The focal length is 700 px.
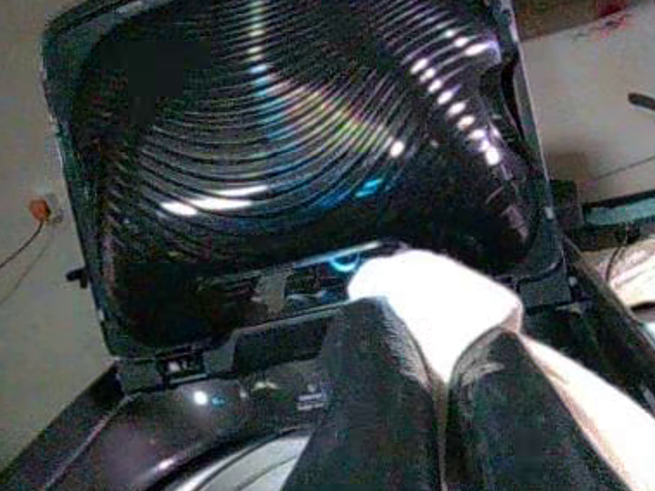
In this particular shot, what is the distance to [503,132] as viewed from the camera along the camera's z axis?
0.71m

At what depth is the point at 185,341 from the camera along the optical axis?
81.4cm

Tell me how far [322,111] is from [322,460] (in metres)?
0.69

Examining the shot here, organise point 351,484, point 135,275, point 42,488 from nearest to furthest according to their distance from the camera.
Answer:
1. point 351,484
2. point 42,488
3. point 135,275

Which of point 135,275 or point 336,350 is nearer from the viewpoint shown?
point 336,350

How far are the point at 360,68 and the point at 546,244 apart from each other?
10.58 inches

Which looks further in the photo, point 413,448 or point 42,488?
point 42,488

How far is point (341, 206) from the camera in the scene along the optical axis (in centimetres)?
74.4

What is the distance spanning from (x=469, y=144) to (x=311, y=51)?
0.19 meters

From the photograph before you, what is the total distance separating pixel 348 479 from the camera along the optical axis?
2.45 inches

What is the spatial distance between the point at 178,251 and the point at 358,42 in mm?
298

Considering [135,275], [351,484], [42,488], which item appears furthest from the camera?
[135,275]

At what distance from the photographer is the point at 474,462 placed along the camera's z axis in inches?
2.69

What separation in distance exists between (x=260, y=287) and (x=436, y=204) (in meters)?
0.22

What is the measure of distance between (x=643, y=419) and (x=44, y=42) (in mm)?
849

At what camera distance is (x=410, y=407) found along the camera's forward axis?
0.234 ft

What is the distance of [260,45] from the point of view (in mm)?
741

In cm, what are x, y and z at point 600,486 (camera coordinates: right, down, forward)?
(2.5, 2.2, 6.1)

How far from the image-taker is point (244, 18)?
29.41 inches

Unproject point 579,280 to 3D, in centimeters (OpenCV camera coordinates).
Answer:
(27.3, 3.9, 73.2)

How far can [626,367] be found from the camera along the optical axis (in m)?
0.54

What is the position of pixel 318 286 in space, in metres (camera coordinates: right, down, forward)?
(-0.009, 0.046, 0.766)
